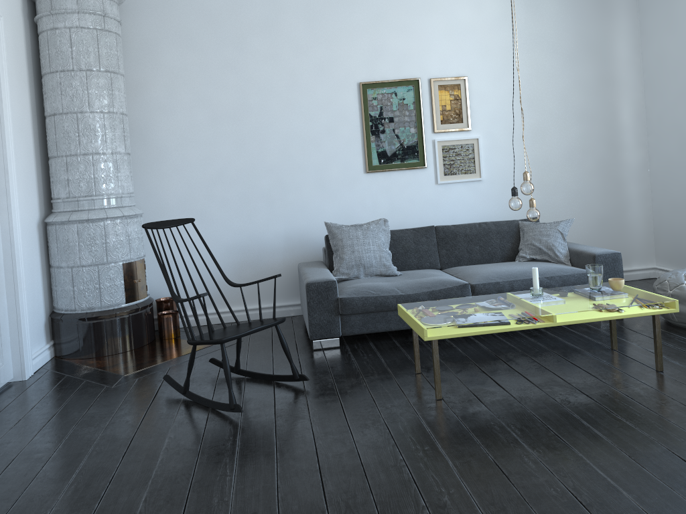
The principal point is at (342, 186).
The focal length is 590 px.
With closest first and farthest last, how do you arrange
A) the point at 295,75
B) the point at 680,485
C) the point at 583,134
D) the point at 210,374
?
the point at 680,485 < the point at 210,374 < the point at 295,75 < the point at 583,134

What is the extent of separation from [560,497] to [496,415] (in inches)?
28.6

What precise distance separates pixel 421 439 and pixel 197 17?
3.93 meters

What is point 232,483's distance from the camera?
92.9 inches

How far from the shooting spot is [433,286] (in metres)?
4.23

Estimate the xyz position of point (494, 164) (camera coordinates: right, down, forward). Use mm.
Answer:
(1399, -202, 5461)

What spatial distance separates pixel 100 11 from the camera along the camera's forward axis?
176 inches

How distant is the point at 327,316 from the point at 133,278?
1.59 metres

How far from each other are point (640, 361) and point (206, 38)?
4081 millimetres

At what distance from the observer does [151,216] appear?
5.07m

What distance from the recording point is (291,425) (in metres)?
2.88

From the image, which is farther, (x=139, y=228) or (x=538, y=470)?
(x=139, y=228)

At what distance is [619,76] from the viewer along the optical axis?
562 centimetres

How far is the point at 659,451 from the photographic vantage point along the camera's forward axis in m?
2.36

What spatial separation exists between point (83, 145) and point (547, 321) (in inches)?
135

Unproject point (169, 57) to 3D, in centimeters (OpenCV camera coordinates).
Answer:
(-149, -111, 508)

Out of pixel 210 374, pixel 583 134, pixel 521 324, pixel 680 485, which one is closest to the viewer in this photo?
pixel 680 485

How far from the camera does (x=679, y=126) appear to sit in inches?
205

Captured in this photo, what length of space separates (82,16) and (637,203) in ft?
16.8

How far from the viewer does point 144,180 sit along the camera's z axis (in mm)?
5061

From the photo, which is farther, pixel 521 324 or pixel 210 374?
pixel 210 374

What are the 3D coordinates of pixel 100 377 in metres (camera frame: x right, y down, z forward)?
(-1.59, 1.25, 3.87)

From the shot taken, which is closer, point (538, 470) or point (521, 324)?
point (538, 470)
